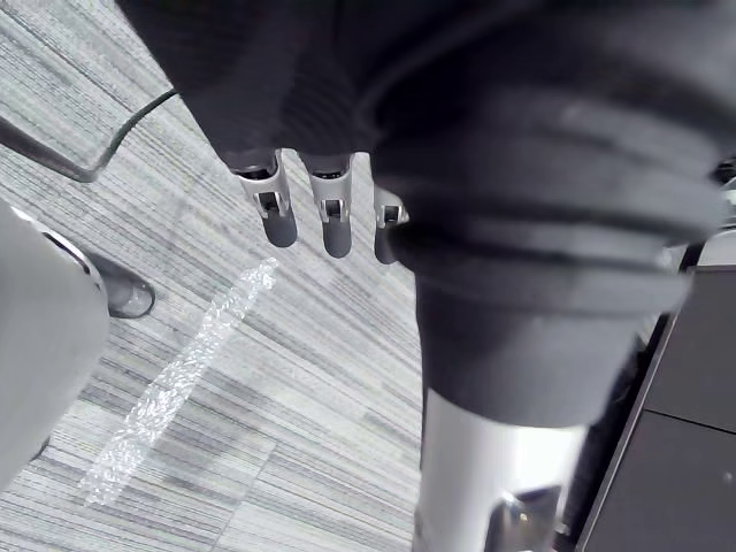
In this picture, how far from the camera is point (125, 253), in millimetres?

The depth is 512 mm.

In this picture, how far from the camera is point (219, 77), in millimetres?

The depth is 75 mm.

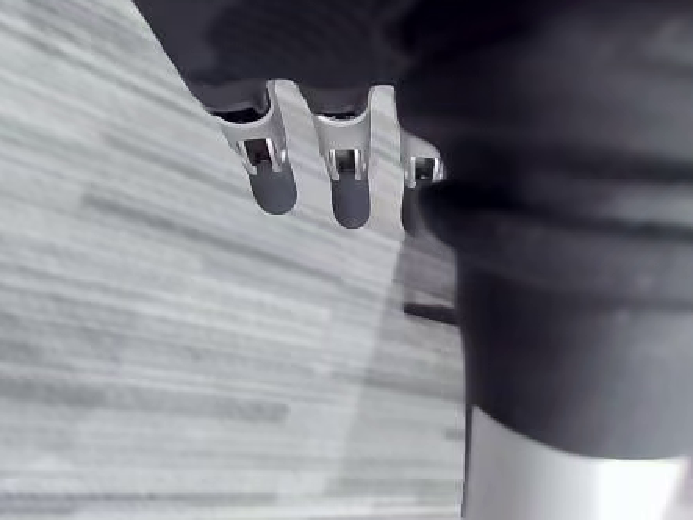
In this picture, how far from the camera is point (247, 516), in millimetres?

The depth is 662 mm.

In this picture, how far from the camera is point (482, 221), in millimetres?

The depth is 59 mm.

